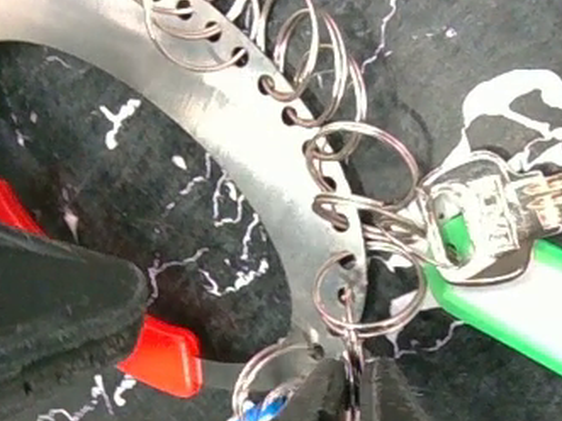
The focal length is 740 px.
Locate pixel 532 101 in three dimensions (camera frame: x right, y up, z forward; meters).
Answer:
(0.046, 0.020, 0.131)

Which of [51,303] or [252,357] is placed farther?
[252,357]

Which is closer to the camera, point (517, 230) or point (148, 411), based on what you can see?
point (517, 230)

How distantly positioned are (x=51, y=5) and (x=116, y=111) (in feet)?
0.09

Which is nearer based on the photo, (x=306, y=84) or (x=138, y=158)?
(x=306, y=84)

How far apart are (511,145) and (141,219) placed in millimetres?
96

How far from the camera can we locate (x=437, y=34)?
13.8 centimetres

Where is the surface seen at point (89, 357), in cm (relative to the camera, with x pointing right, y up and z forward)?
(-3.7, -2.9, 14.9)

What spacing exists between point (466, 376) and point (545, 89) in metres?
0.06

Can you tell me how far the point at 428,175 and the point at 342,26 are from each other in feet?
0.11

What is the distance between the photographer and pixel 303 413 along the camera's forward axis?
0.363 ft

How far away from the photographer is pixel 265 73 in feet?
0.51

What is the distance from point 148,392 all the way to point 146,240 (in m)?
0.04

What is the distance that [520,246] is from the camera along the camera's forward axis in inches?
5.03

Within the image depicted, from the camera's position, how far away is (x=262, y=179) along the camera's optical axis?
16.3 cm

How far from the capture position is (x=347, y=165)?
0.15m

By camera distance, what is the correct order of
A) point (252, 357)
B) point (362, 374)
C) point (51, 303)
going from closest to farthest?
point (51, 303) < point (362, 374) < point (252, 357)

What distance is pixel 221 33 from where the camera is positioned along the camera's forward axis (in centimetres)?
15.9

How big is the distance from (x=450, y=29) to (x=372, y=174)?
0.03 m

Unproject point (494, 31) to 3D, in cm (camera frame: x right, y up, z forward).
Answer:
(3.9, 3.2, 13.2)

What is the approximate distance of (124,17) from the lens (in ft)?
0.56

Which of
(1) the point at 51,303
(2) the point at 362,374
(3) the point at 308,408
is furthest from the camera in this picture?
(2) the point at 362,374

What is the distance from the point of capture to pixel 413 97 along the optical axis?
144 millimetres
